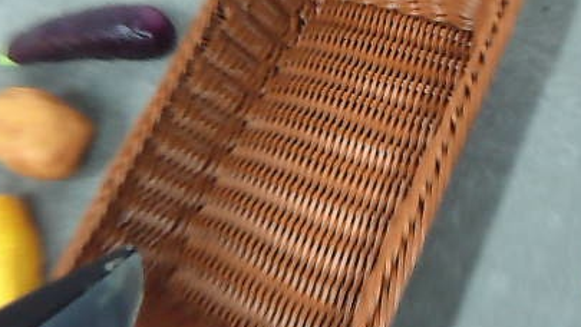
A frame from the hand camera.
[request] How far to the side of the end effector does the basket near (x=309, y=171) lie?
[reply] Left 42 mm
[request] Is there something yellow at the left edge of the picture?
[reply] Yes, a yellow object is partly visible there.
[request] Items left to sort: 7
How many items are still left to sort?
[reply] There are 7 items left to sort.
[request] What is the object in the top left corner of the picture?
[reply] A purple eggplant
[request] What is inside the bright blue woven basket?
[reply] The basket is brown, and it looks empty.
